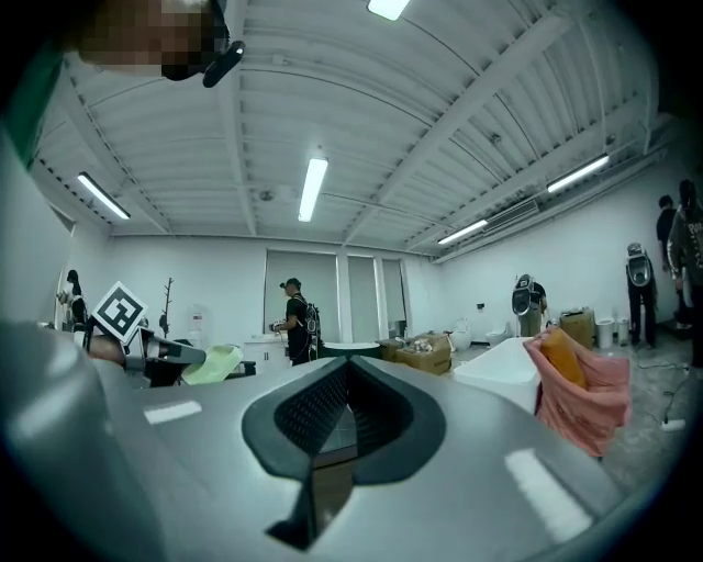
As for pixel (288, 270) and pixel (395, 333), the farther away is pixel (395, 333).
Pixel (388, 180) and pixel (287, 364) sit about 10.4 ft from each other.
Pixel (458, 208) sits 9.0 ft from the camera.
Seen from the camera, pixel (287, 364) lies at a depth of 7.9 ft.
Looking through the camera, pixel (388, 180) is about 6.8 ft away.
